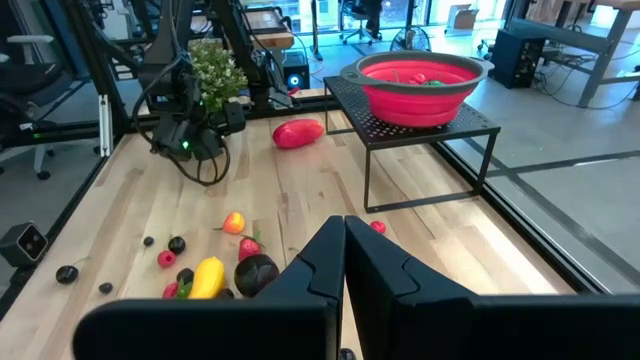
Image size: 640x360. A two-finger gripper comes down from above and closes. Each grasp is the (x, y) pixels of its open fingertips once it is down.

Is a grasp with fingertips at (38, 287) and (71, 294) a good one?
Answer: No

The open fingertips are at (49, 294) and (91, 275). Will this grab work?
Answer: No

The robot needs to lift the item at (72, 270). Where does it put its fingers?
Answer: [[50, 288], [86, 267]]

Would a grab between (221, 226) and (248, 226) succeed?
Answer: Yes

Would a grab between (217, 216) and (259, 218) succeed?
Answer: No

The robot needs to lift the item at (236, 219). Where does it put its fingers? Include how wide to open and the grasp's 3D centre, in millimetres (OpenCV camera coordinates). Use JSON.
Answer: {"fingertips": [[212, 227], [256, 227]], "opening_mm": 73, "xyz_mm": [-132, 75, 522]}

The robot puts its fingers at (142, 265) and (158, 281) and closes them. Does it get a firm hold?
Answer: No

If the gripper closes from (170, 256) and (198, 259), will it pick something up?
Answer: No

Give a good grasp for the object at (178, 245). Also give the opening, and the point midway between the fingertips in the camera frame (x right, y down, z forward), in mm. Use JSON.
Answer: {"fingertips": [[155, 252], [186, 259]], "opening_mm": 54, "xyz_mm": [-216, 112, 479]}

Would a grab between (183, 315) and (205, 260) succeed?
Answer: Yes

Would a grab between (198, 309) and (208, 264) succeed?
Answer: Yes

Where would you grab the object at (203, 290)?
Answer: [[185, 306], [194, 267]]

